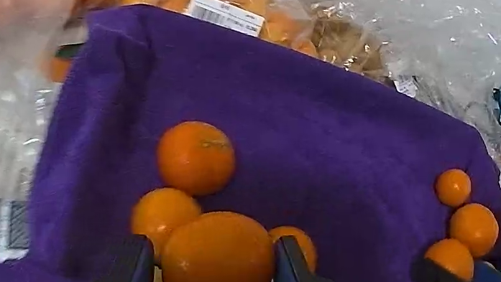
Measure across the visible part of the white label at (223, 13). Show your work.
True size ≈ 5.7 cm
Endpoints: (190, 2), (261, 27)
Size in the image = √((261 - 190)² + (27 - 2)²) = 75 px
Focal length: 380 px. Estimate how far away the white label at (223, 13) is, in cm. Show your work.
Distance = focal length × true size / size in the image = 380 × 5.7 / 75 = 28.9 cm
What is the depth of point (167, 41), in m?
0.25
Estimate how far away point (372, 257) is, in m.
0.22
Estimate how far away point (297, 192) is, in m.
0.23
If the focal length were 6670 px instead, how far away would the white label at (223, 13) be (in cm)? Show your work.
Distance = focal length × true size / size in the image = 6670 × 5.7 / 75 = 506.9 cm
